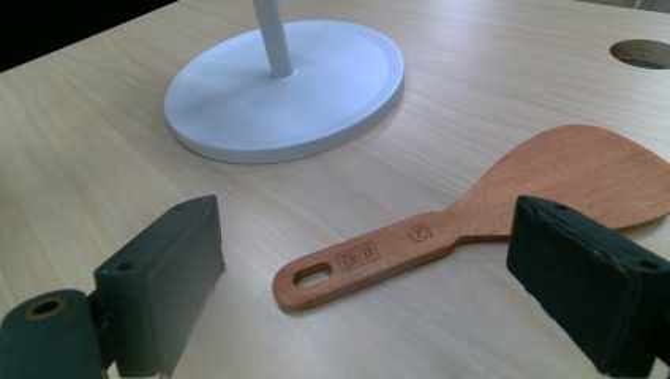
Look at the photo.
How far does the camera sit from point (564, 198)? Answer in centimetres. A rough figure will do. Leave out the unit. 18
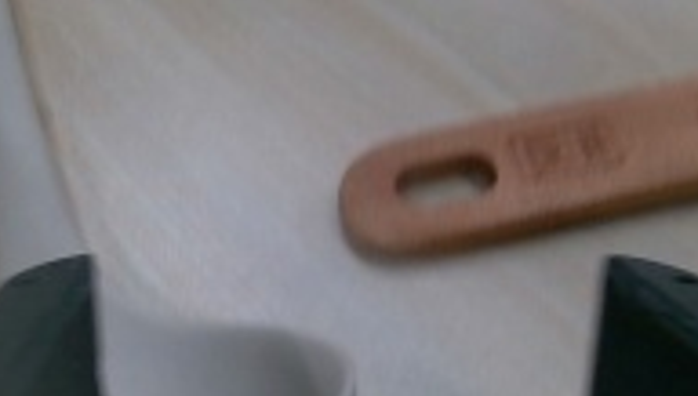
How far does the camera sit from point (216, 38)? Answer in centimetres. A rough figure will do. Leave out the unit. 18
